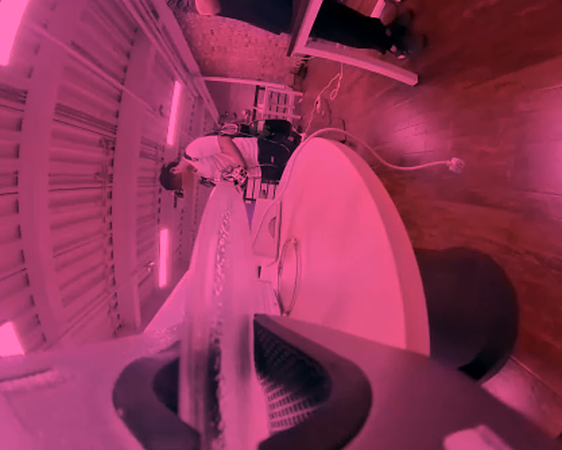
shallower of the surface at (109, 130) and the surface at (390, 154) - the surface at (390, 154)
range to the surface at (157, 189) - 12.4 feet
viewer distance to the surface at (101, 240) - 7.2 feet
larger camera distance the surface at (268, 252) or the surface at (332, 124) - the surface at (332, 124)
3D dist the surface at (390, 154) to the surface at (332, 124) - 3.7 feet
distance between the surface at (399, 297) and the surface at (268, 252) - 1.6 feet
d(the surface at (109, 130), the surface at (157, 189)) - 6.2 feet
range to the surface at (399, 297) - 0.4 feet
